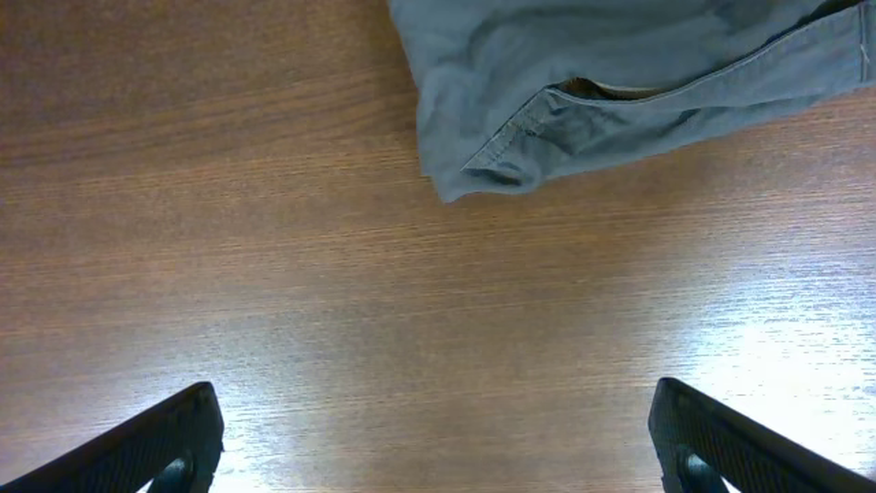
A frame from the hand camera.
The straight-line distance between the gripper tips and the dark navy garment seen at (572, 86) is 162 millimeters.
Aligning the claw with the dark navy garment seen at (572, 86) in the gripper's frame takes 61 millimeters to the right and 49 millimeters up.
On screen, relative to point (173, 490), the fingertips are higher.
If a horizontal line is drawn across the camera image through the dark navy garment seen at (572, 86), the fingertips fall below it.
